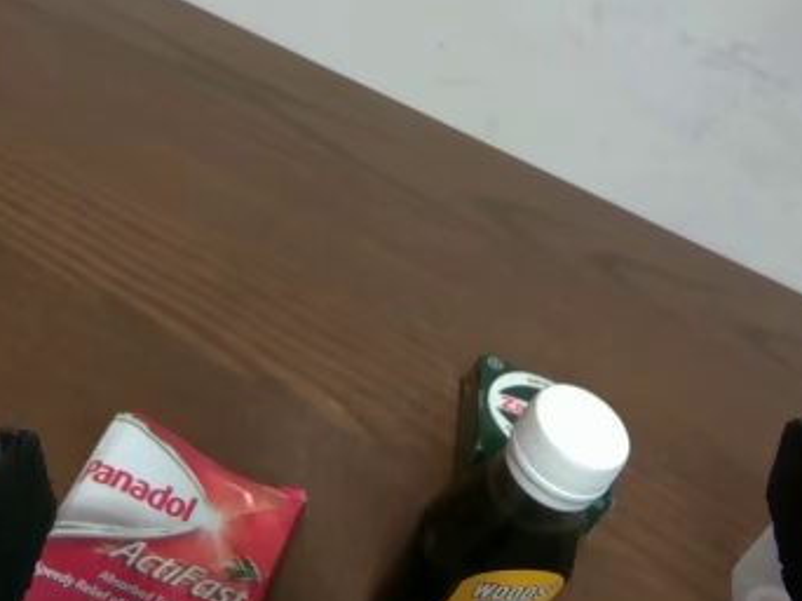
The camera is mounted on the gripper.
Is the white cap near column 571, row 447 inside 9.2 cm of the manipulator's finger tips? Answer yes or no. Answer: No.
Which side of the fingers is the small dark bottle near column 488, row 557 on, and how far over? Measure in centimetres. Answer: Maybe 2.8 cm to the right.
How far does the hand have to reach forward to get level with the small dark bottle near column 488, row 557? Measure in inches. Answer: Roughly 3.1 in.
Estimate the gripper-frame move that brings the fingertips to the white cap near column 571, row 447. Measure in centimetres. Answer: It's 4.8 cm to the right, 7.8 cm down and 8.2 cm forward.
